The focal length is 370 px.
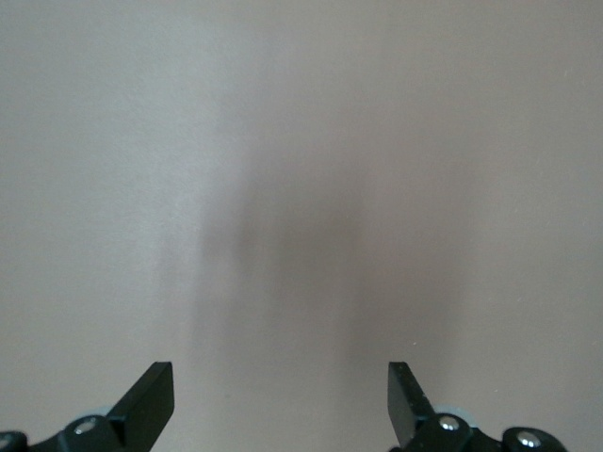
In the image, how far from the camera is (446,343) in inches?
14.59

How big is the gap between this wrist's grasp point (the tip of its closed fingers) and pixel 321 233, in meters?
0.182

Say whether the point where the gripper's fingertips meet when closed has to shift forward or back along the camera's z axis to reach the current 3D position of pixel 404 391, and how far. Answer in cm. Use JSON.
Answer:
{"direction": "back", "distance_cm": 4.1}

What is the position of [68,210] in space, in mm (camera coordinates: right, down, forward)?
(-190, -16, 292)

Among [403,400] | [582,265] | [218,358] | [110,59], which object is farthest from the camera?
[582,265]

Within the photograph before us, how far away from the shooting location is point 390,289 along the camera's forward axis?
0.353m

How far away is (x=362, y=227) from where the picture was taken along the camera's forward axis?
1.118 ft

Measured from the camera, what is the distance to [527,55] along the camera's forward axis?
0.355 m

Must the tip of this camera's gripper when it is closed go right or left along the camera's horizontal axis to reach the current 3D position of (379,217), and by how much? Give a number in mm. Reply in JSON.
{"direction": "right", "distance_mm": 80}

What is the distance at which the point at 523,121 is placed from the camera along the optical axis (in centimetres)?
36.2

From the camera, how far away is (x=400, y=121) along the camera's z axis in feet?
1.106

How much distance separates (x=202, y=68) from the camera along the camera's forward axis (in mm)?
300

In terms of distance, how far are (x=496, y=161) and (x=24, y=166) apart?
0.417 metres

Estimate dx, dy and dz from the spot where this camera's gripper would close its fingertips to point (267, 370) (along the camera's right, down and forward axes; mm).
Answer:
(-24, 68, 173)

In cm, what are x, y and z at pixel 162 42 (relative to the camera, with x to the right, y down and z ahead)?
(-11.5, -15.1, 29.3)

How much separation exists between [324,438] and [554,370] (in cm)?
26.5

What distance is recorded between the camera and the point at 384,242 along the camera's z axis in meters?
0.347

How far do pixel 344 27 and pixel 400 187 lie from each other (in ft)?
0.495

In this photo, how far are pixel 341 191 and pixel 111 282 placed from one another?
8.36 inches

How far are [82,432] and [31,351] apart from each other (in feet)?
0.850

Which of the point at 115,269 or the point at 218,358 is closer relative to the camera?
the point at 115,269

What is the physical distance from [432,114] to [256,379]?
0.298m

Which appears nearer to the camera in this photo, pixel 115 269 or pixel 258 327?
pixel 115 269

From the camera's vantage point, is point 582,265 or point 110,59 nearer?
point 110,59

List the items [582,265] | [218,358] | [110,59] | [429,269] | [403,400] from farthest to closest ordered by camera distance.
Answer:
[582,265] → [429,269] → [218,358] → [110,59] → [403,400]

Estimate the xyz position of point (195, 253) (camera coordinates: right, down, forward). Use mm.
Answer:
(-94, 20, 315)

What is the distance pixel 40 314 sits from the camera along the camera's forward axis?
296 mm
